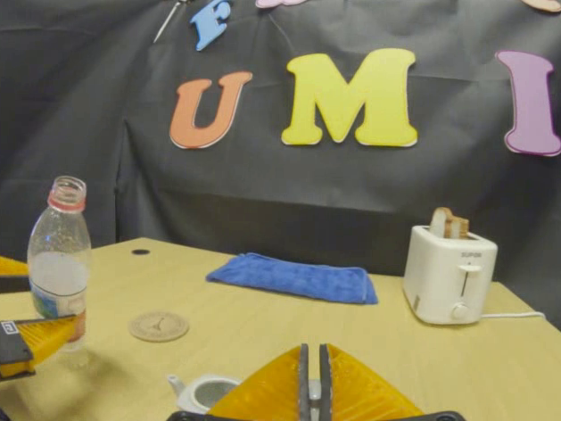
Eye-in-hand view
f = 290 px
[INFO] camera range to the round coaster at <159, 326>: 370 millimetres
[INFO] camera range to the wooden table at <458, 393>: 206 millimetres
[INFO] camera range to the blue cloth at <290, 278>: 583 millimetres
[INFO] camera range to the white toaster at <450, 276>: 370 millimetres
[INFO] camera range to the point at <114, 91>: 1017 millimetres
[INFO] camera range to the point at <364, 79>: 637 millimetres
